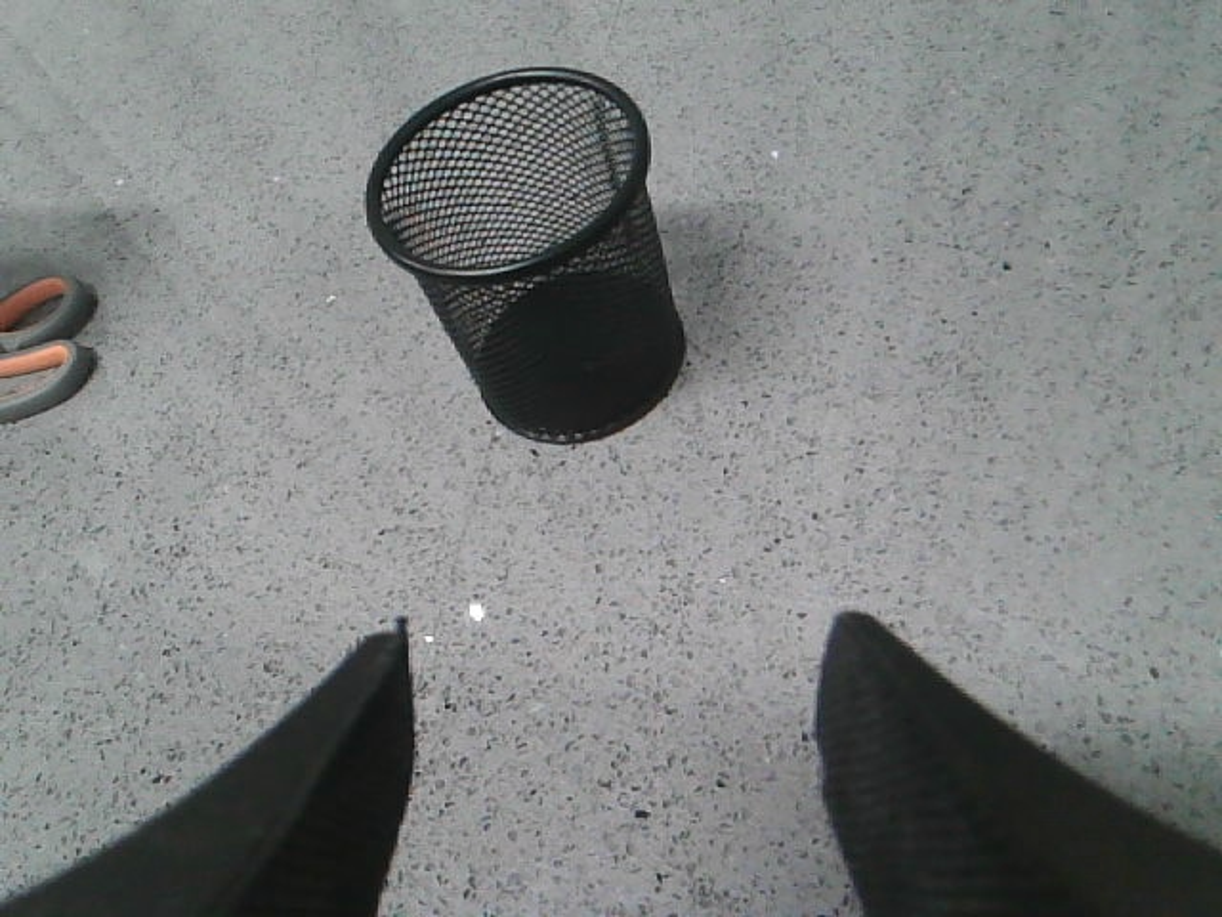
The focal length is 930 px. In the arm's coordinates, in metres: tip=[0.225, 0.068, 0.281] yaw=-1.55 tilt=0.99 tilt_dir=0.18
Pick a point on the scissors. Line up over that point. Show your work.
Scissors: pixel (35, 348)
Spot straight below the gripper: (777, 905)
Offset right in the picture ≈ -0.296 m
Offset up in the picture ≈ 0.241 m
Picture right, in the arm's axes = (cos(yaw), sin(yaw)) = (cos(-1.55), sin(-1.55)) = (0.021, -1.000)
Picture up, in the arm's axes = (-sin(yaw), cos(yaw)) = (1.000, 0.021)
Move = offset right * picture right + offset up * picture up = -0.296 * (0.021, -1.000) + 0.241 * (1.000, 0.021) = (0.235, 0.301) m
New position = tip + move = (0.225, 0.068) + (0.235, 0.301) = (0.460, 0.369) m
Distance to move = sqrt(0.235^2 + 0.301^2) = 0.382 m
Lined up before the move (within 0.02 m)? 0.382 >= 0.02, so no
